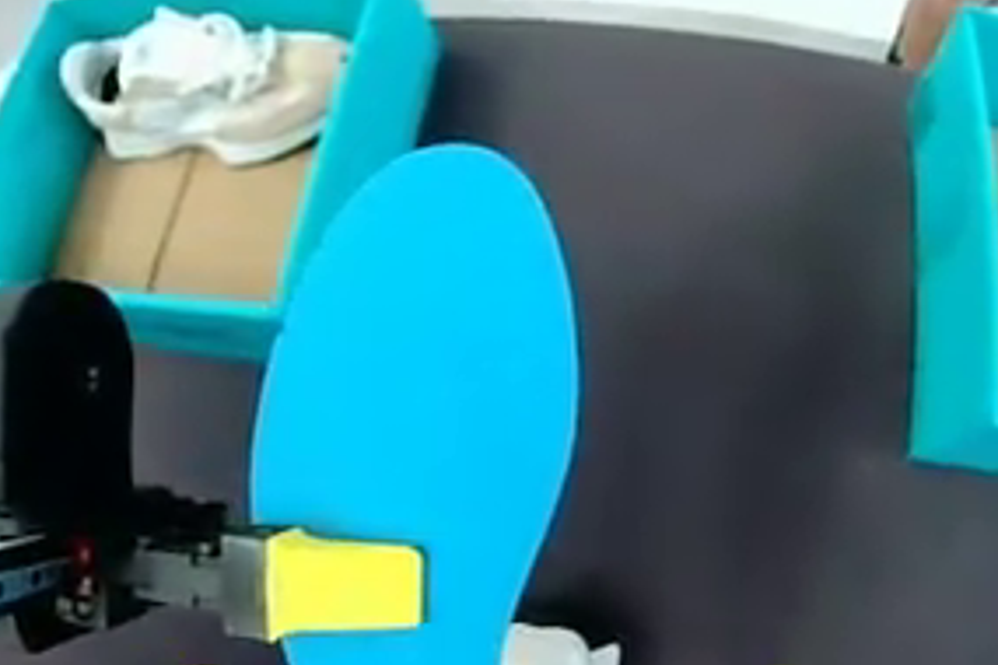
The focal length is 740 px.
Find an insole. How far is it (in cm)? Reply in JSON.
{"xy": [418, 407], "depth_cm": 19.8}
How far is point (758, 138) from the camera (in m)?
0.526
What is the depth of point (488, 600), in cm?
19.8
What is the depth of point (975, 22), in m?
0.382
